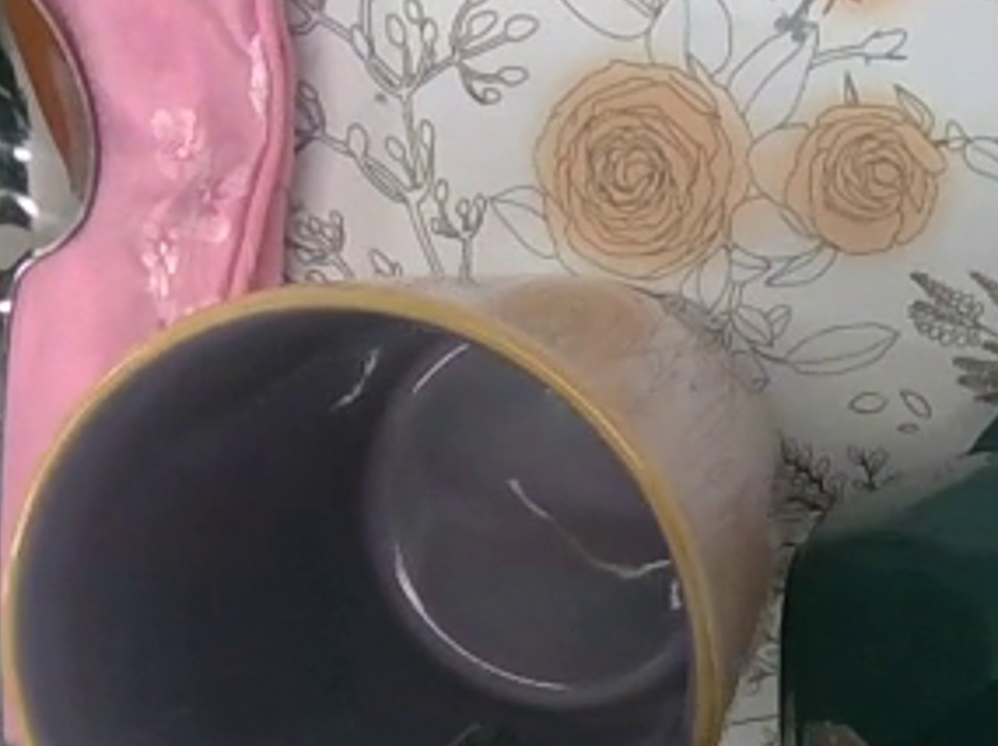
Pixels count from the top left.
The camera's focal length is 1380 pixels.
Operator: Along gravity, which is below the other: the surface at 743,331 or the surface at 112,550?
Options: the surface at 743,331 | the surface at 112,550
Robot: the surface at 743,331
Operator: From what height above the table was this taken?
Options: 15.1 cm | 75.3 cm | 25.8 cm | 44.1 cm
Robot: 25.8 cm
